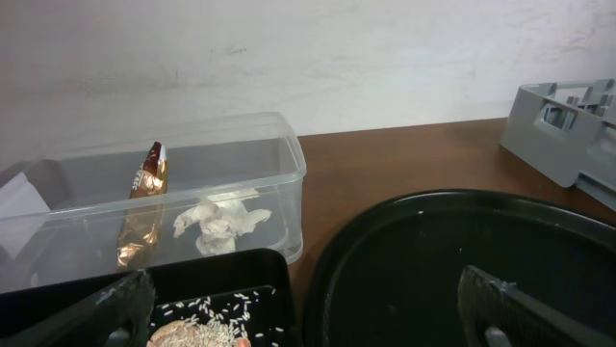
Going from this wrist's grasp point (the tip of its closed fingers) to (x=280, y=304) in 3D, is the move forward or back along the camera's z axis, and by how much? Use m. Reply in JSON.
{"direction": "forward", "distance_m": 0.192}

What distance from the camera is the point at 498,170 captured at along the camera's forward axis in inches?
18.84

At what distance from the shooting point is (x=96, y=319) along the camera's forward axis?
0.070 m

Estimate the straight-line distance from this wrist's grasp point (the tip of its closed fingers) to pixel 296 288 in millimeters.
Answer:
225

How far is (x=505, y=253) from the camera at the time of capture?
1.081 feet

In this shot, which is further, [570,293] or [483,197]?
[483,197]

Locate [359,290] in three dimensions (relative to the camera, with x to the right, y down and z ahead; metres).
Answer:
(0.049, 0.111, 0.298)

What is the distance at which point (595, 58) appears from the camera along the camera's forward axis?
2.087 feet

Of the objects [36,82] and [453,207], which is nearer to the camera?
[453,207]

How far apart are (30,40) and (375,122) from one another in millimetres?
594

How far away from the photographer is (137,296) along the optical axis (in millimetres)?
86

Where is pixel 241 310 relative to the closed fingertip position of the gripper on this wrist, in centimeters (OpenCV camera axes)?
(-6.0, 9.0, 18.7)

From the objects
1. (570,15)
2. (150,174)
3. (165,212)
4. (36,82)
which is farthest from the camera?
(570,15)

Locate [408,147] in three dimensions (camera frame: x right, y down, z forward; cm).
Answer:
(17.8, -4.7, 55.7)

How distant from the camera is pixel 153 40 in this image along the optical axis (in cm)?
50.0

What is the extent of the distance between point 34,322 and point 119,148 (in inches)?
8.94

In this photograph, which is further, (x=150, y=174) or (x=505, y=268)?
(x=150, y=174)

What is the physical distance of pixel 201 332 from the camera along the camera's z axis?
262mm

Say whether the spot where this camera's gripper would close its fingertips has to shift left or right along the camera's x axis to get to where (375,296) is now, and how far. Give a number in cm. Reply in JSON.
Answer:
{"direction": "right", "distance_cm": 6.4}

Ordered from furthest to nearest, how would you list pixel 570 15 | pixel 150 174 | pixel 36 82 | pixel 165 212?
pixel 570 15 > pixel 36 82 > pixel 150 174 > pixel 165 212

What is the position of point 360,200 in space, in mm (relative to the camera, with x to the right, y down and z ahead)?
(71, 35, 430)

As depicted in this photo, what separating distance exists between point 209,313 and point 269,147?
253 millimetres

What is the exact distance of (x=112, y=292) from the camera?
7.6 centimetres

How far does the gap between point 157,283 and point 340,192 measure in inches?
10.14

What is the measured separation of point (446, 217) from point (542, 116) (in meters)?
0.250

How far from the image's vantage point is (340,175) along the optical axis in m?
0.485

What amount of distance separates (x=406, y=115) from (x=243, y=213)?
0.455m
